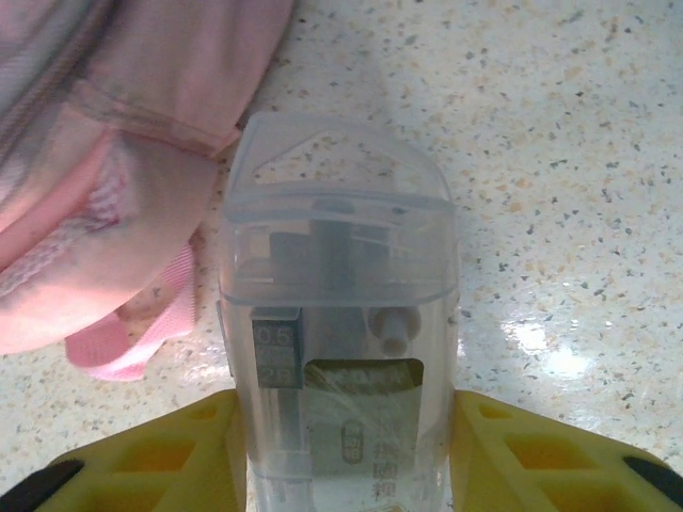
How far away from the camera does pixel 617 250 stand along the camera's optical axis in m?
0.15

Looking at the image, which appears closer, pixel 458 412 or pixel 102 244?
pixel 458 412

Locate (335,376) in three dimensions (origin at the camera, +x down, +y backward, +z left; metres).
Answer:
(0.024, -0.085, 0.002)

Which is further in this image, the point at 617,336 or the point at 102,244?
the point at 617,336

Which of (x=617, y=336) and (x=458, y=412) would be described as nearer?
(x=458, y=412)

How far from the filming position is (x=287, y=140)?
0.510ft

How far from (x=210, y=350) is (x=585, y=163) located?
16.7cm

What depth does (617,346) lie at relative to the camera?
15.9cm

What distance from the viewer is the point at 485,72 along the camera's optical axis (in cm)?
14.2

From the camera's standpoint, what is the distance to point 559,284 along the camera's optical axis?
0.16 meters

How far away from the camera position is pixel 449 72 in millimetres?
144

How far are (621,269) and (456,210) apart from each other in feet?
0.21

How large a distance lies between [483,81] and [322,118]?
58 mm

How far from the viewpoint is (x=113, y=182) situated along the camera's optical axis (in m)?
0.11

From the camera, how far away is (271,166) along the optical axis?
0.522 ft

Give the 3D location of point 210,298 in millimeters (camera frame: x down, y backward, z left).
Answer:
(16, -179, 57)

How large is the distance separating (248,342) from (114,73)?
74 millimetres

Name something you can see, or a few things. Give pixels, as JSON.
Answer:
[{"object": "clear plastic stationery case", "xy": [336, 309]}]
